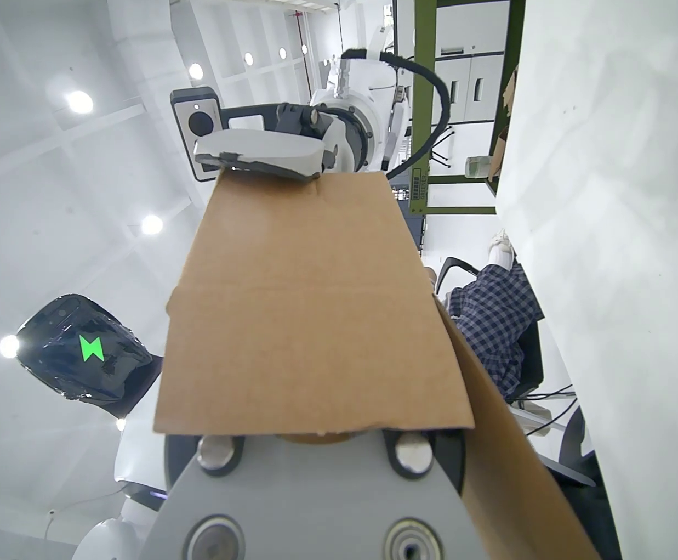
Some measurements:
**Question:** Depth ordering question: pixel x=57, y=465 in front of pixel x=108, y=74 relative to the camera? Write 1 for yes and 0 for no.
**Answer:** 1

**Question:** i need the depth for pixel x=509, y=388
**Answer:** It's 0.62 m away.

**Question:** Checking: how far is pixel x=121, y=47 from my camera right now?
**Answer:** Somewhere near 3.03 m.

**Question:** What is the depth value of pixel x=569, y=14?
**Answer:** Its depth is about 0.24 m.

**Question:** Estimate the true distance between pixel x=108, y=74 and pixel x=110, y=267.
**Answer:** About 2.71 m, straight-line.

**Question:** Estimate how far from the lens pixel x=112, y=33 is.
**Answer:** Close to 2.95 m.

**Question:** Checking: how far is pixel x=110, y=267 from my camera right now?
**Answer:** Around 3.23 m.

